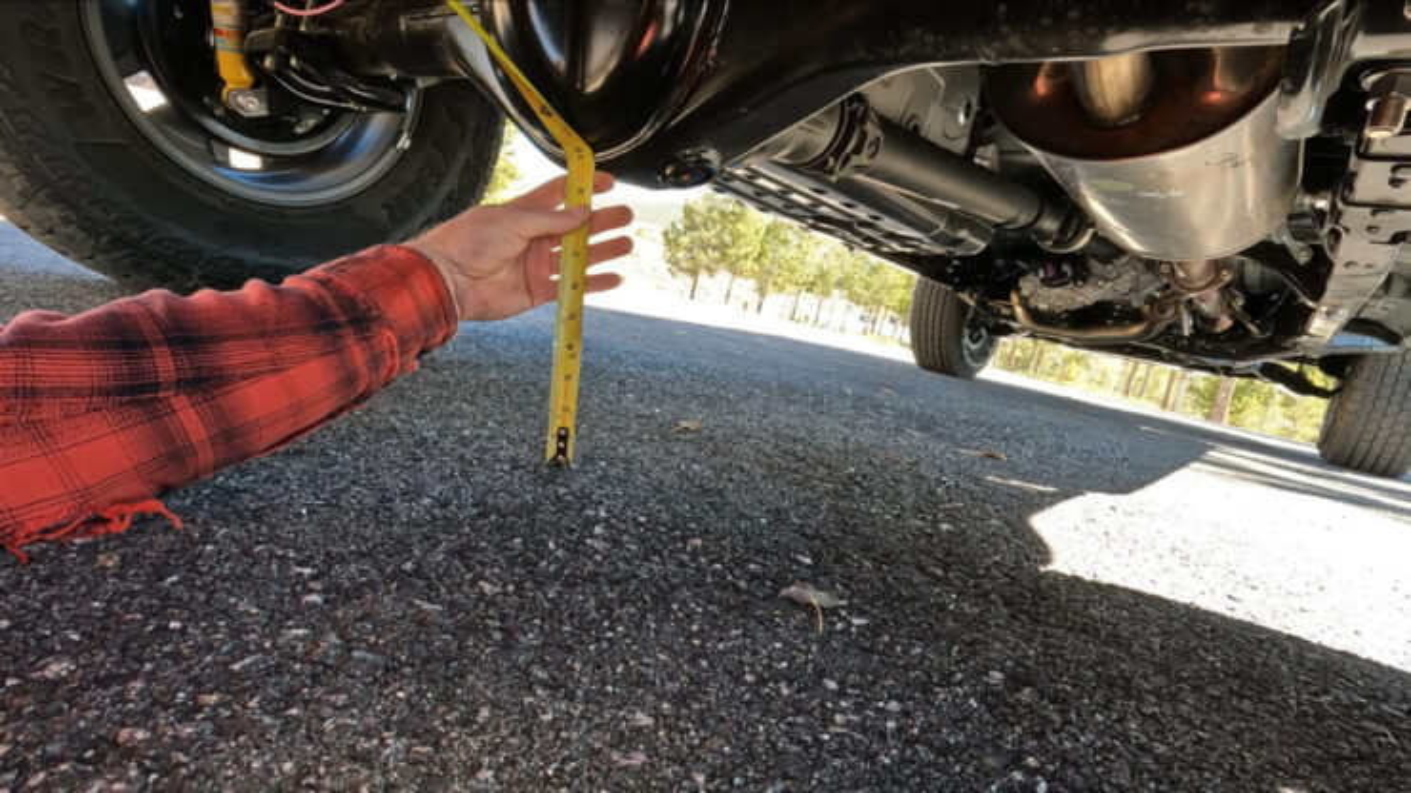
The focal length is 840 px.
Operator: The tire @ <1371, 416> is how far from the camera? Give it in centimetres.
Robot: 321.0 centimetres
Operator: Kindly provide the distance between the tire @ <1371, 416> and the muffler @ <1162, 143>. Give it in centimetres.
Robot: 312.0 centimetres
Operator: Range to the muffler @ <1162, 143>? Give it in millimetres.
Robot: 899 millimetres
